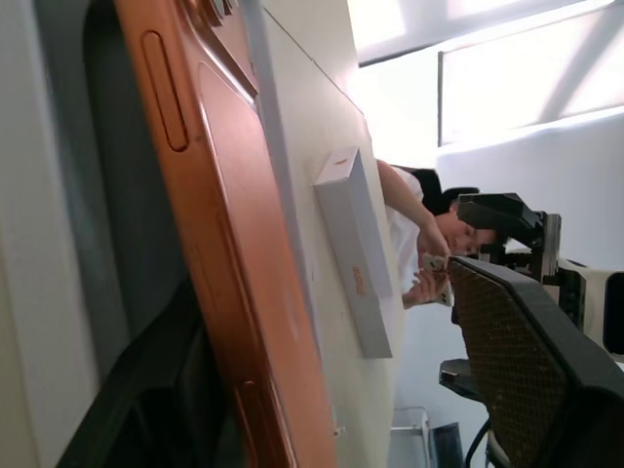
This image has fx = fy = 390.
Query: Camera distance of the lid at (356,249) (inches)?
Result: 12.9 inches.
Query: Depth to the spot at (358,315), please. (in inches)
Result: 14.0 inches.
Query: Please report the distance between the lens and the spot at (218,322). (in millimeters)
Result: 62 millimeters.
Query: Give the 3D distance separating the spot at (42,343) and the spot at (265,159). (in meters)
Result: 0.062 meters.
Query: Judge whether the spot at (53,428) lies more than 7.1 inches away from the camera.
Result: No.
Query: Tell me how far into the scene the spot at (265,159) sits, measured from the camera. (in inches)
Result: 3.9 inches.
